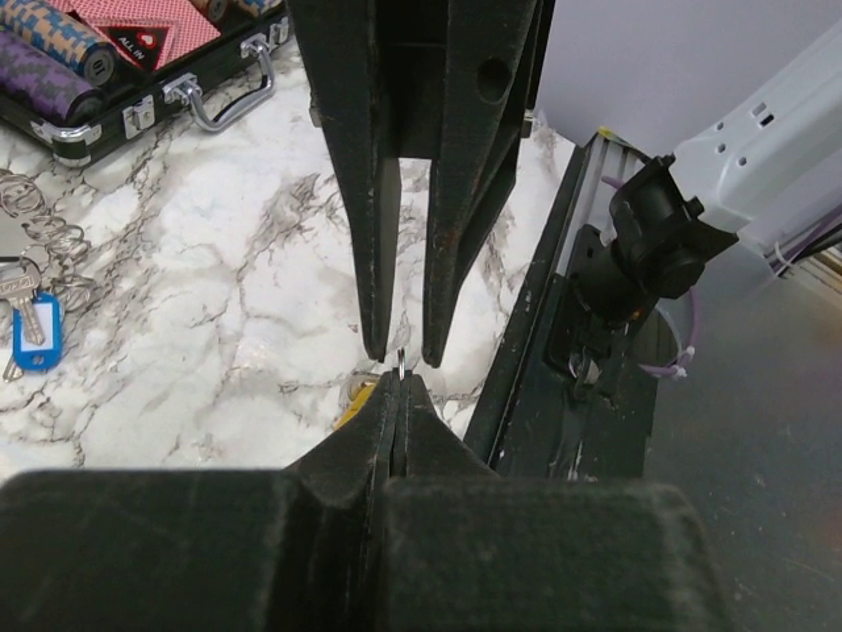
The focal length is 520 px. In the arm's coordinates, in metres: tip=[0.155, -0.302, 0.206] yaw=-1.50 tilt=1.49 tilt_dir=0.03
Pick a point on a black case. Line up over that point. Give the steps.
Black case: at (148, 102)
Where the gripper would land: (293, 531)
Offset right in the image ≈ -0.149 m
Offset up in the image ≈ 0.269 m
Image right, in the arm's axes = (cos(yaw), sin(yaw)) = (cos(-1.50), sin(-1.50)) = (0.071, -0.997)
Image up, in the arm's axes = (-sin(yaw), cos(yaw)) = (0.997, 0.071)
Move = offset right * image right + offset up * image up = -0.149 * (0.071, -0.997) + 0.269 * (0.997, 0.071) = (0.258, 0.168) m
Goal = tip + move = (0.155, -0.302) + (0.258, 0.168) = (0.413, -0.134) m
Distance to move = sqrt(0.258^2 + 0.168^2) = 0.308 m
Lined up already (within 0.02 m)? 0.308 >= 0.02, so no
